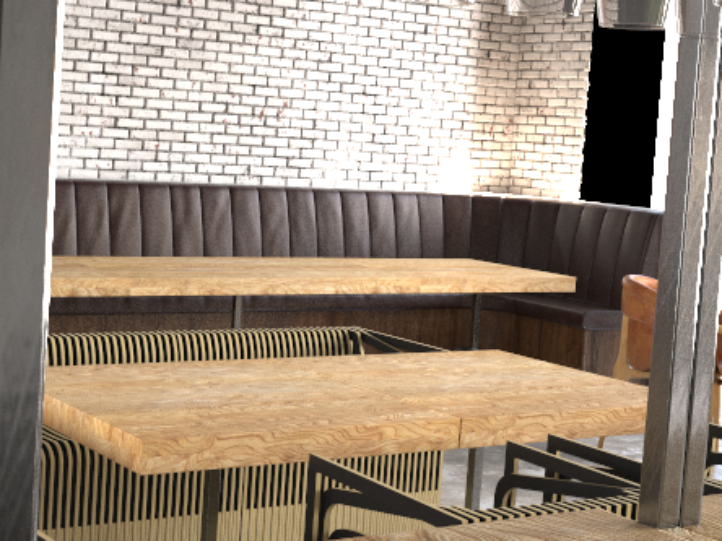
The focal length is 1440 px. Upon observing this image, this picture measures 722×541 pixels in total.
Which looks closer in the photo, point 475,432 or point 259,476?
point 475,432

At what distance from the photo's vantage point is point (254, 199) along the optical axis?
9.39 m

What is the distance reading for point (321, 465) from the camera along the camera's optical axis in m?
3.61

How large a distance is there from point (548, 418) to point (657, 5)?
2758mm

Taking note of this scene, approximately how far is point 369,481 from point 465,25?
308 inches

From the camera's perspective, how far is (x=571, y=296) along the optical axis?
994 cm

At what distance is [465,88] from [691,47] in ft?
29.8

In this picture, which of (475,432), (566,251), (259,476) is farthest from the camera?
(566,251)

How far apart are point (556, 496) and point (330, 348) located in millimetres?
1902

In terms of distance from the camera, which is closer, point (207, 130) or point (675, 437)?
point (675, 437)

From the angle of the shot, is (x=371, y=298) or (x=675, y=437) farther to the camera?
(x=371, y=298)

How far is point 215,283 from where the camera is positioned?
727cm

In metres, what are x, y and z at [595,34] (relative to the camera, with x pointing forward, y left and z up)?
(10.56, -1.70, 1.71)

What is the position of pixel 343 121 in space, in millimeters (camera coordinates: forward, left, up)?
(10303, 125, 1070)

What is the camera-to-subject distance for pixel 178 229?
29.6 ft

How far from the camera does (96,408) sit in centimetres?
383

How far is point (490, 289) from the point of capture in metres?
8.35

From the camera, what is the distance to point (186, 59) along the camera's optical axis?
9.51 m

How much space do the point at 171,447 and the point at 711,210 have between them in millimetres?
1931

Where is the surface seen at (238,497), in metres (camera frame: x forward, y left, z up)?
(5.09, 0.44, -0.80)

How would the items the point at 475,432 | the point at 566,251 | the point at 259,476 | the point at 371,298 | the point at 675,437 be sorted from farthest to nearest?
the point at 566,251 → the point at 371,298 → the point at 259,476 → the point at 475,432 → the point at 675,437

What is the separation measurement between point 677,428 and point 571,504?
145cm

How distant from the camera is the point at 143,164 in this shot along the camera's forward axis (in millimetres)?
9406
